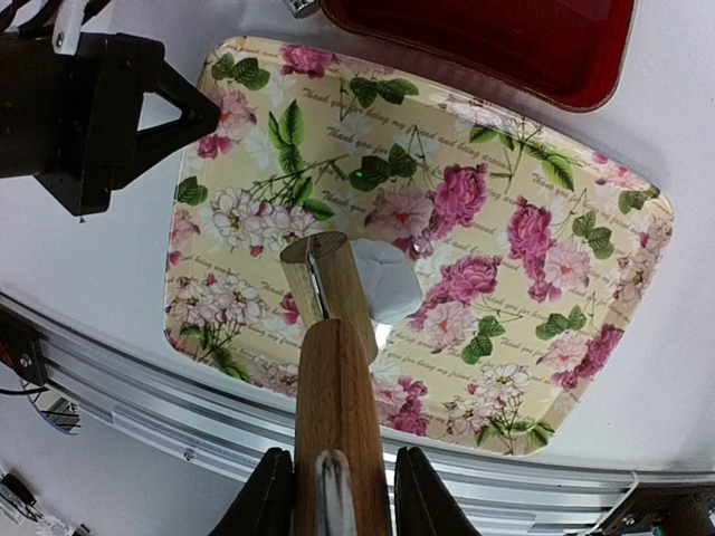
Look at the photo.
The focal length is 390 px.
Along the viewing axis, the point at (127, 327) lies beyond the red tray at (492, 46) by 0.100 m.
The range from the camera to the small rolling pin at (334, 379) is 0.106 m.
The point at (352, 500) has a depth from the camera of 0.070 m.
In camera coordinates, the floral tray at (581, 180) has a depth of 0.191 m.
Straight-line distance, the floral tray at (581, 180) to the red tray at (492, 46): 0.091 m.
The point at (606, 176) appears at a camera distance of 0.186 m.
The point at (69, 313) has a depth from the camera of 0.284 m.
